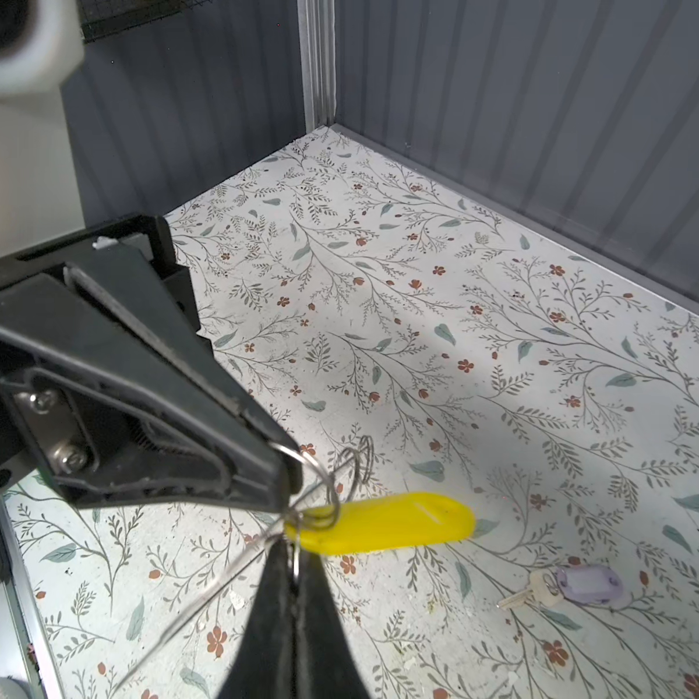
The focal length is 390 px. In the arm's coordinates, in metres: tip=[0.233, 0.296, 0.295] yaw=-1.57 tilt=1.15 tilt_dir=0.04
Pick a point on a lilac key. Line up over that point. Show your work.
Lilac key: pixel (589, 583)
Spot straight below the gripper: (329, 650)
Offset right in the picture ≈ 0.212 m
Offset up in the picture ≈ 0.041 m
Picture right, in the arm's axes = (cos(yaw), sin(yaw)) = (cos(-1.57), sin(-1.57)) = (0.001, -1.000)
Picture up, in the arm's axes = (-sin(yaw), cos(yaw)) = (1.000, 0.001)
Move = offset right × picture right + offset up × picture up = 0.212 × (0.001, -1.000) + 0.041 × (1.000, 0.001) = (0.041, -0.212) m
New position = tip + move = (0.233, 0.296) + (0.041, -0.212) = (0.274, 0.084) m
Length of the move = √(0.041² + (-0.212)²) = 0.216 m
Lined up already (within 0.02 m)? 0.216 ≥ 0.02, so no
